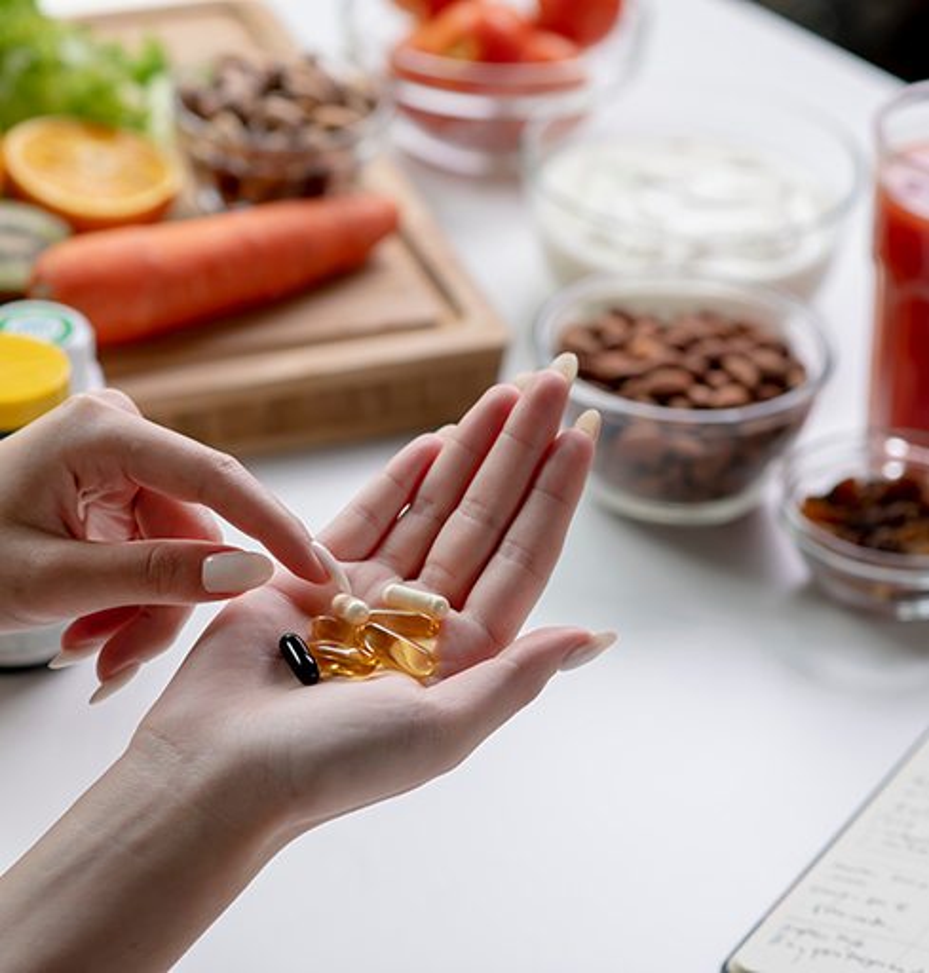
distance from camera to the bowl of yogurt at pixel (696, 189): 121.9 cm
range to the white capsule at pixel (415, 601): 91.1 cm
the fish oil capsule at pixel (399, 650) z-depth: 90.1 cm
the bowl of nut at pixel (688, 388) or the spot at (542, 643) nearer camera: the spot at (542, 643)
